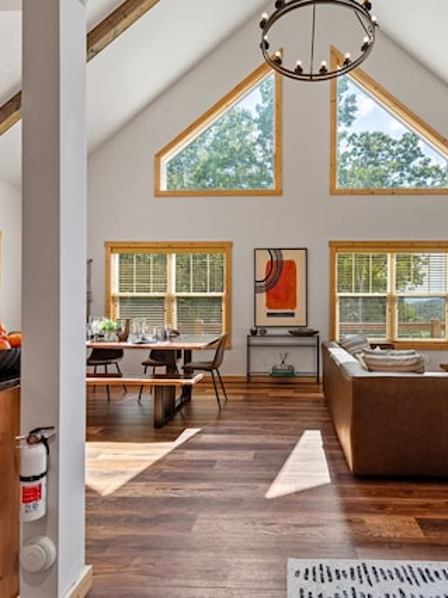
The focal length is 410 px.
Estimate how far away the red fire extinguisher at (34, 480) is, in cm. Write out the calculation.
Endpoints: (38, 427), (29, 522)
Physical span ≈ 31.3 cm
Span in pixels = √((38 − 29)² + (522 − 427)²) = 95 px
Distance = focal length × physical span / span in pixels = 410 × 31.3 / 95 = 135.1 cm
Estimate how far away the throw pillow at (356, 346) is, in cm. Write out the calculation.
Endpoints: (338, 344), (370, 344)
Physical span ≈ 37.4 cm
Span in pixels = 370 − 338 = 32 px
Distance = focal length × physical span / span in pixels = 410 × 37.4 / 32 = 479.2 cm
